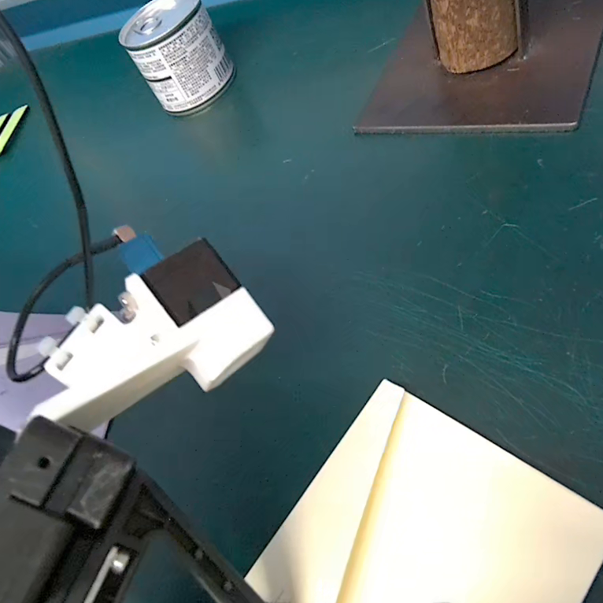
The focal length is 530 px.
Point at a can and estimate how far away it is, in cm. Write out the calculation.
Pixel: (170, 38)
Endpoints: (143, 76), (214, 29)
Span in the image = sqrt((214 - 143)^2 + (76 - 29)^2) = 85 px
Actual span ≈ 7.1 cm
Distance = focal length * actual span / span in the image = 530 * 7.1 / 85 = 44.3 cm
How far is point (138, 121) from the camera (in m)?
0.499
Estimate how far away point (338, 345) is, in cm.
28.2
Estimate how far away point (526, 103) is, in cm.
33.1
